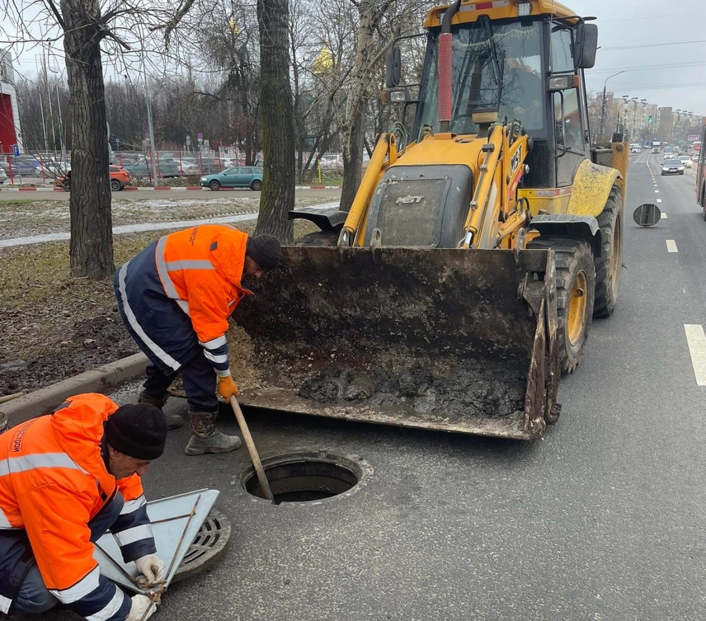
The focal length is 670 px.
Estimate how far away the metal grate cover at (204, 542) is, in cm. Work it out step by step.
Opposite edges: (217, 509), (176, 582)
True span: about 39.4 cm
Span in pixels = sqrt((217 - 176)^2 + (582 - 509)^2) = 84 px
Depth = focal length * true span / span in pixels = 670 * 39.4 / 84 = 314.3 cm
